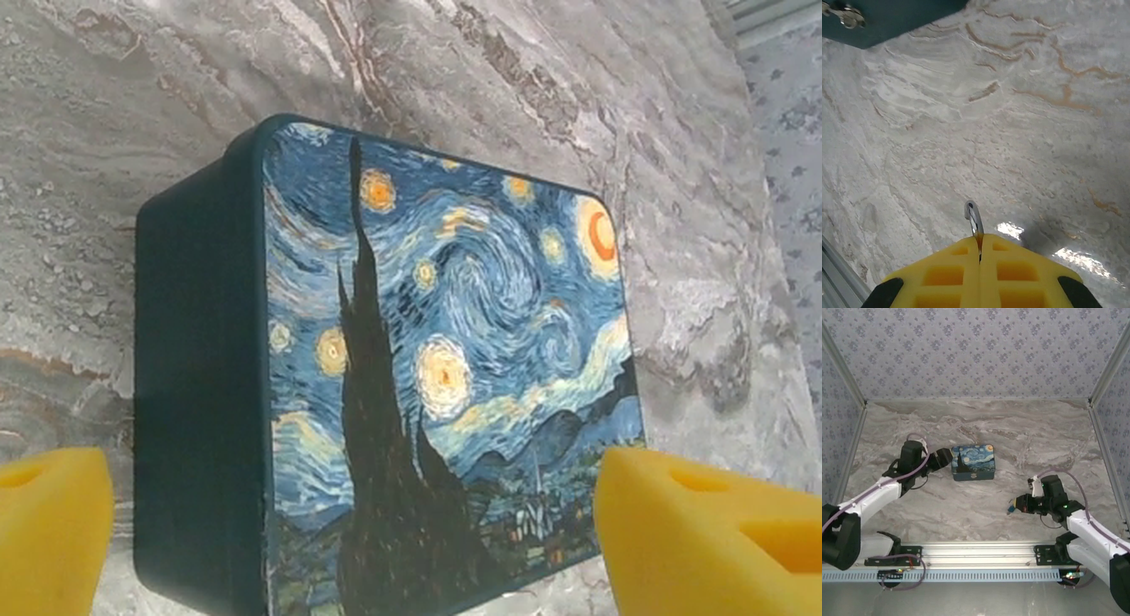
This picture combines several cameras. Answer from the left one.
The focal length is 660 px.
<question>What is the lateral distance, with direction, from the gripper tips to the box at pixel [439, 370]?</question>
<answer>26 millimeters to the right</answer>
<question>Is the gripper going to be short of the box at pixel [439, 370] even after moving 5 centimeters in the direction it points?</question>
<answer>yes</answer>
